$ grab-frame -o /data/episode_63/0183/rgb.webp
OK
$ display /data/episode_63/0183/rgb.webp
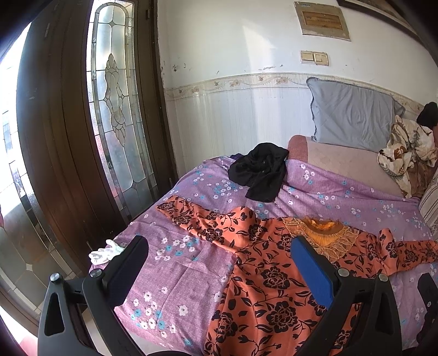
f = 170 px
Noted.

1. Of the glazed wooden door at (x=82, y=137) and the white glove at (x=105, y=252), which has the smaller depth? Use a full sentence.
Of the two, the glazed wooden door at (x=82, y=137) and the white glove at (x=105, y=252), the one nearest the camera is the white glove.
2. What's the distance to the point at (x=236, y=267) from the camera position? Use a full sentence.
From the lens, the point at (x=236, y=267) is about 37.4 cm away.
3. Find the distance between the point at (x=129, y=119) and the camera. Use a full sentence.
The estimated depth of the point at (x=129, y=119) from the camera is 84.6 cm.
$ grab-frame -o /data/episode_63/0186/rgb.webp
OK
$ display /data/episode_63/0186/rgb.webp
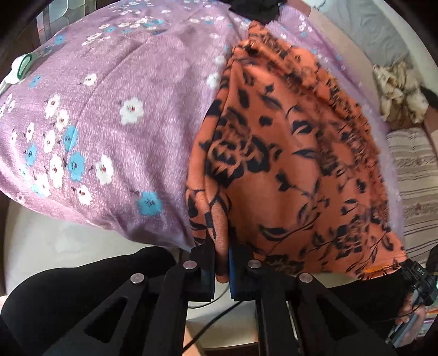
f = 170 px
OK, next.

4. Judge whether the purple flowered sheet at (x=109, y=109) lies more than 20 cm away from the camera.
no
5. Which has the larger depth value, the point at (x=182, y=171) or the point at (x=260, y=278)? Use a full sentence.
In this photo, of the point at (x=182, y=171) and the point at (x=260, y=278), the more distant one is the point at (x=182, y=171).
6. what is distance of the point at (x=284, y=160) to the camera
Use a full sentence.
From the viewpoint of this photo, the point at (x=284, y=160) is 14.1 cm away.
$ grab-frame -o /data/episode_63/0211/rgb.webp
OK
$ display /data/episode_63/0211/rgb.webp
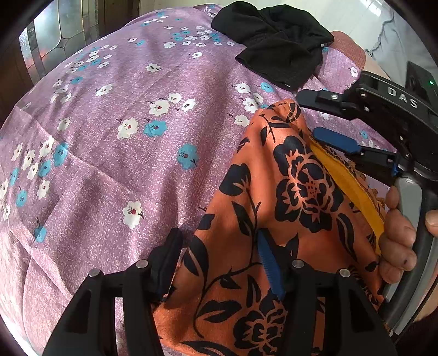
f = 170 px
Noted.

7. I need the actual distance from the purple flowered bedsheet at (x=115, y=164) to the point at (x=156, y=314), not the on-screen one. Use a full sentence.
Taking depth into account, the purple flowered bedsheet at (x=115, y=164) and the point at (x=156, y=314) are 11.9 cm apart.
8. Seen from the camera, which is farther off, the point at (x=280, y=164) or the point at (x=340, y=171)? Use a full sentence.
In this photo, of the point at (x=280, y=164) and the point at (x=340, y=171), the more distant one is the point at (x=340, y=171).
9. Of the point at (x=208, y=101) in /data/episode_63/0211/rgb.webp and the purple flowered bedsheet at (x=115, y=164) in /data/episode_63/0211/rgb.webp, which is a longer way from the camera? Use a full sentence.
In terms of distance to the camera, between the point at (x=208, y=101) in /data/episode_63/0211/rgb.webp and the purple flowered bedsheet at (x=115, y=164) in /data/episode_63/0211/rgb.webp the larger belongs to the point at (x=208, y=101) in /data/episode_63/0211/rgb.webp.
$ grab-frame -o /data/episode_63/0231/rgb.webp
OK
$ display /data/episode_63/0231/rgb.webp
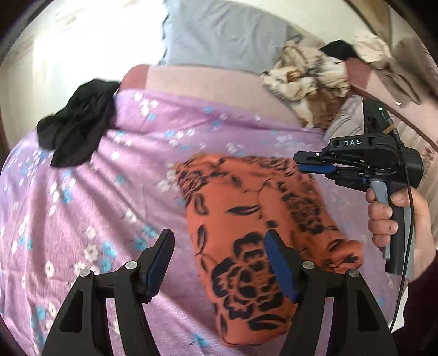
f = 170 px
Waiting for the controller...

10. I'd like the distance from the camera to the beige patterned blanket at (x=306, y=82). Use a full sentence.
The beige patterned blanket at (x=306, y=82) has a depth from the camera of 53.4 cm.
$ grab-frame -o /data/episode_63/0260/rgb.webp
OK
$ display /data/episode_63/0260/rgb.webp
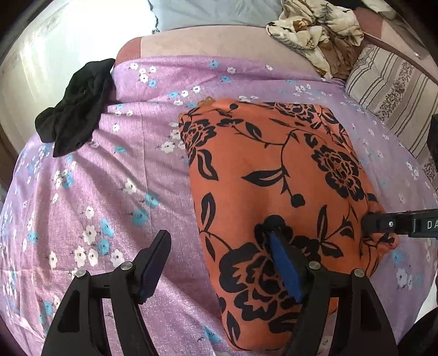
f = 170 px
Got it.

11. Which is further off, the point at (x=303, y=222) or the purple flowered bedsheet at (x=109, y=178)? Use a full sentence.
Of the point at (x=303, y=222) and the purple flowered bedsheet at (x=109, y=178), the more distant from the viewpoint is the purple flowered bedsheet at (x=109, y=178).
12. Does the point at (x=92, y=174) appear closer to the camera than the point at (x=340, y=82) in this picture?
yes
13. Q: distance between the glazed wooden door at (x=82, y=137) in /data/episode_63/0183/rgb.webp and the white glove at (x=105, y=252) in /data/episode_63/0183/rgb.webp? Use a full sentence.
The glazed wooden door at (x=82, y=137) in /data/episode_63/0183/rgb.webp and the white glove at (x=105, y=252) in /data/episode_63/0183/rgb.webp sit about 56.6 cm from each other.
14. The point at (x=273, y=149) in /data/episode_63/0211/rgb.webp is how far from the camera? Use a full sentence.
The point at (x=273, y=149) in /data/episode_63/0211/rgb.webp lies at roughly 12.3 cm from the camera.
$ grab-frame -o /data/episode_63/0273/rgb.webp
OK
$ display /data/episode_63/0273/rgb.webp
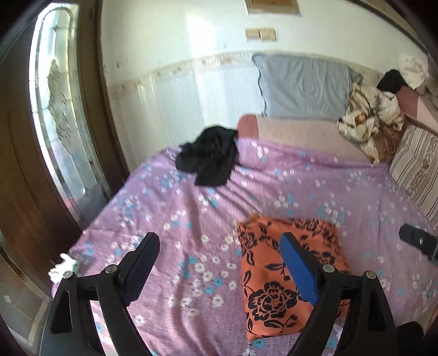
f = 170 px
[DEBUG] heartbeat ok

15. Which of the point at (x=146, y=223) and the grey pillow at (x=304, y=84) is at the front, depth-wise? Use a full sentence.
The point at (x=146, y=223) and the grey pillow at (x=304, y=84) differ in depth, and the closer of them is the point at (x=146, y=223).
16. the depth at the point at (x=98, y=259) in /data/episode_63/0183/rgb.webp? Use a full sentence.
The point at (x=98, y=259) in /data/episode_63/0183/rgb.webp is at a depth of 40.5 cm.
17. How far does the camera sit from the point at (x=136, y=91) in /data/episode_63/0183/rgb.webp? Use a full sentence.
The camera sees the point at (x=136, y=91) in /data/episode_63/0183/rgb.webp at a depth of 83.7 cm.
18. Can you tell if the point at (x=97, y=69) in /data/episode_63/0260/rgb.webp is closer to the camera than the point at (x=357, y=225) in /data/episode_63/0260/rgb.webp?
no
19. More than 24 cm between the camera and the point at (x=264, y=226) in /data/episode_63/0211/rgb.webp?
no
